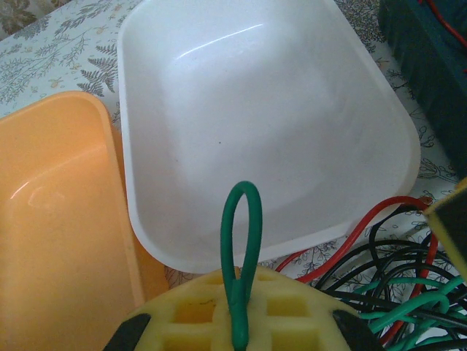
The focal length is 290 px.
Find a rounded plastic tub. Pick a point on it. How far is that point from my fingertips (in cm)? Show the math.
Where the fingertips would meet: pixel (241, 280), depth ≈ 9.4 cm
Rounded plastic tub: pixel (255, 124), depth ≈ 24.2 cm
Ahead = object depth − fingertip depth = 24.2 − 9.4 = 14.8 cm
Right of the fingertips ≈ 1.5 cm
Down from the fingertips ≈ -7.8 cm
Straight-line distance = √(ahead² + right² + down²) = √(14.8² + 1.5² + (-7.8)²) = 16.8 cm
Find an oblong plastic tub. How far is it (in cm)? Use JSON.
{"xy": [58, 219], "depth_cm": 24.8}
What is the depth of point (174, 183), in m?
0.231
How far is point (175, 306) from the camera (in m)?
0.068
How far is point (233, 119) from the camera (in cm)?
25.0
